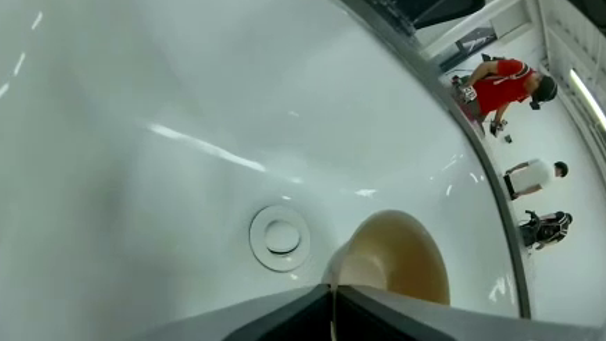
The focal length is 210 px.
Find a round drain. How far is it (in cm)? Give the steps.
Pixel: (278, 233)
Edges: (279, 206), (279, 270)
Span in the image = 270 - 206 = 64 px
True span: about 5.4 cm
Depth = focal length * true span / span in the image = 210 * 5.4 / 64 = 17.7 cm
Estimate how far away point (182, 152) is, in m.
0.134
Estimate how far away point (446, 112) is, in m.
0.199
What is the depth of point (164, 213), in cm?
12.1
